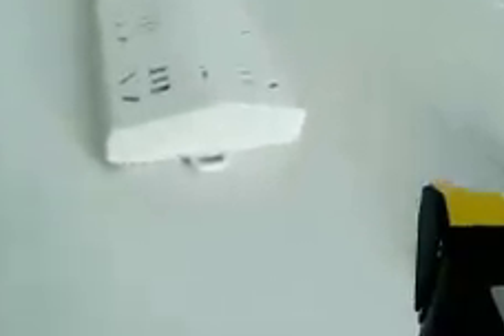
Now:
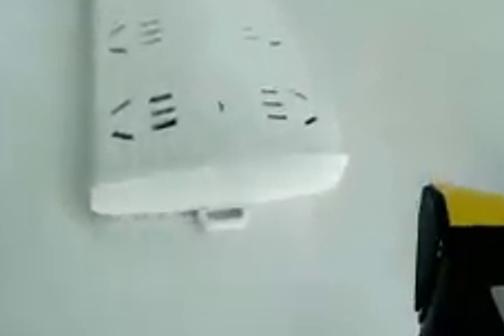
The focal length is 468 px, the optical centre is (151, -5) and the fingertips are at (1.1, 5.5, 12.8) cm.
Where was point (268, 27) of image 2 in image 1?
[241, 26]
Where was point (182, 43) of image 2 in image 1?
[166, 45]
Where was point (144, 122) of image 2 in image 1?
[135, 115]
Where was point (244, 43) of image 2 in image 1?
[221, 43]
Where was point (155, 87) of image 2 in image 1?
[145, 83]
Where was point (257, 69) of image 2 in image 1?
[232, 64]
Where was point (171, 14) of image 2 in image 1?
[157, 19]
